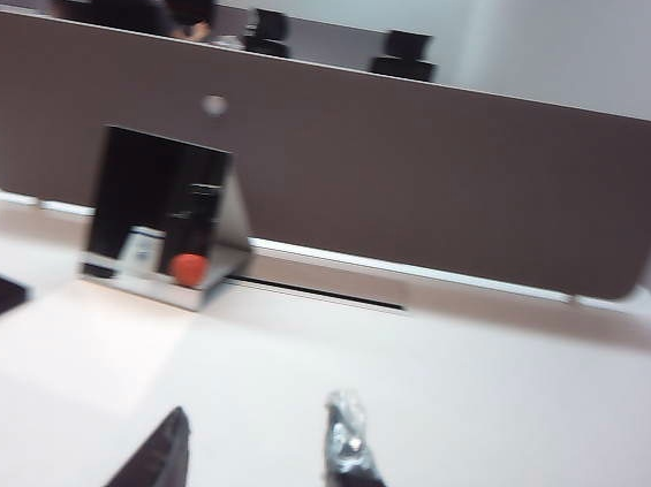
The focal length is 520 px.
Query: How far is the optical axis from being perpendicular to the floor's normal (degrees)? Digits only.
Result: 25
